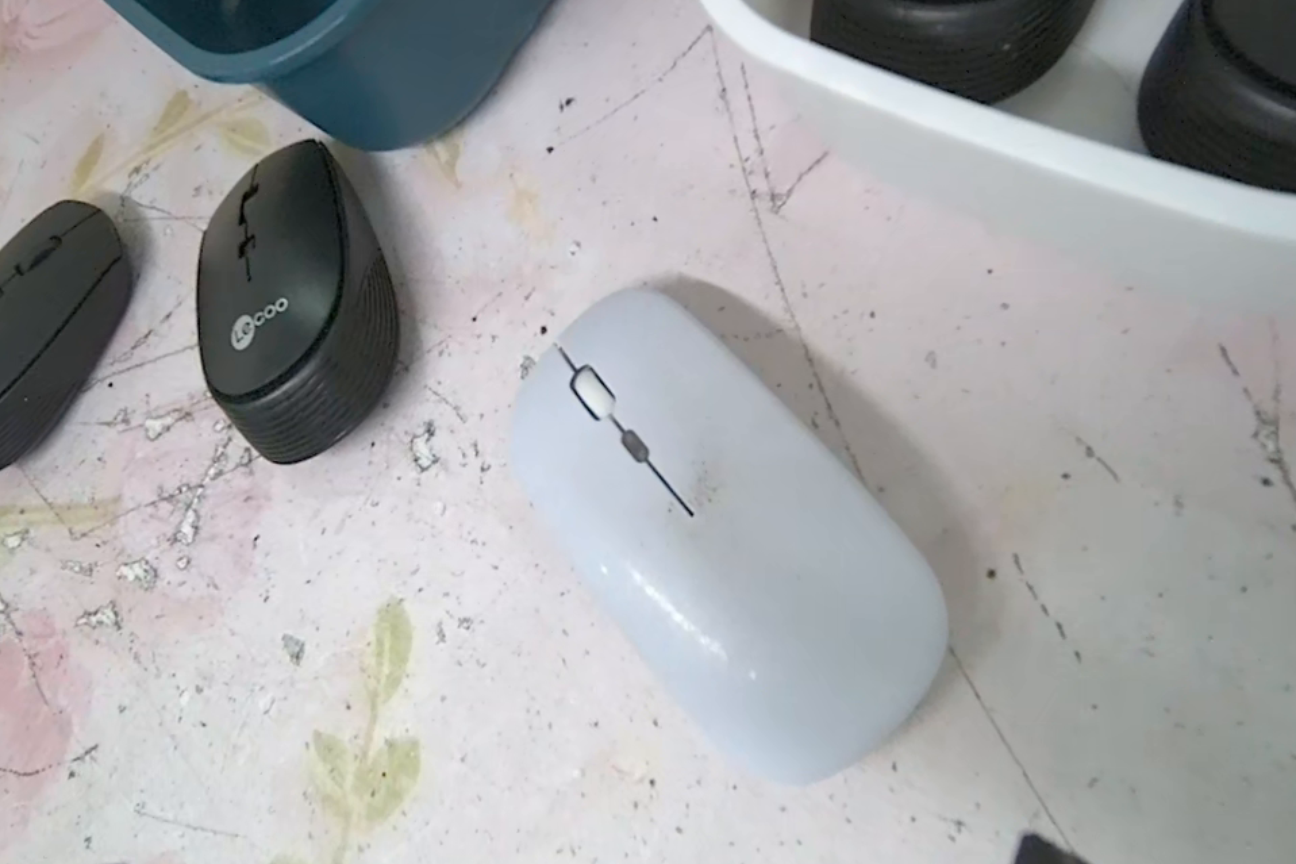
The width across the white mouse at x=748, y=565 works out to 5.5 centimetres.
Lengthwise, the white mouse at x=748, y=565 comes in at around 10.7 centimetres.
